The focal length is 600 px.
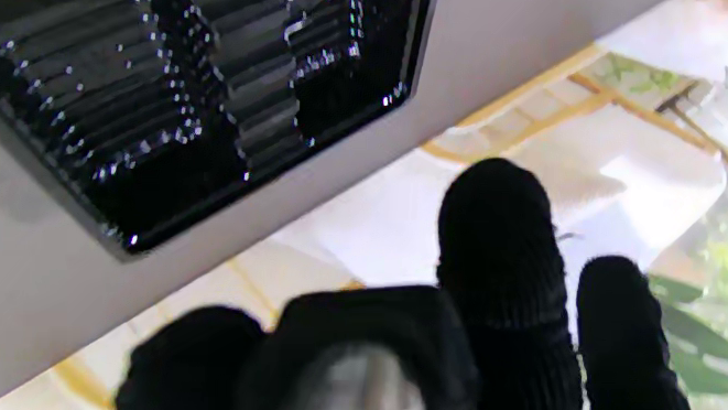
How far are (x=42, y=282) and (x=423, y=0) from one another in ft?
0.747

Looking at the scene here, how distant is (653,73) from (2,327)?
51.7 centimetres

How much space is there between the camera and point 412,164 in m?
0.474

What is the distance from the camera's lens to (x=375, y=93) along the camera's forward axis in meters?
0.303

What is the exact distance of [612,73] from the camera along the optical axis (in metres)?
0.523

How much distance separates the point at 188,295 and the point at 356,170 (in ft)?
0.466

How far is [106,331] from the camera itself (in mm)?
419

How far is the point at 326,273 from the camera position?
0.437m

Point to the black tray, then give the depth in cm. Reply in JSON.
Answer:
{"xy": [194, 78], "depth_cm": 24.6}

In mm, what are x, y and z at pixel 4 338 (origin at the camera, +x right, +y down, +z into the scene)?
(-178, 70, 349)

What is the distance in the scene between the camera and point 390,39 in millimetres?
274

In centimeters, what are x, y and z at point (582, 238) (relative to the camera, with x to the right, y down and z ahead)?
(16.6, 2.5, 43.8)

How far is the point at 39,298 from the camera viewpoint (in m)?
0.338

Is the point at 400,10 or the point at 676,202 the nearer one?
the point at 400,10

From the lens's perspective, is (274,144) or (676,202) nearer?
(274,144)

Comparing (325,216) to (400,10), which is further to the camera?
(325,216)

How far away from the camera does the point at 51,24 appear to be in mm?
172

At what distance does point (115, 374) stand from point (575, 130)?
0.377 metres
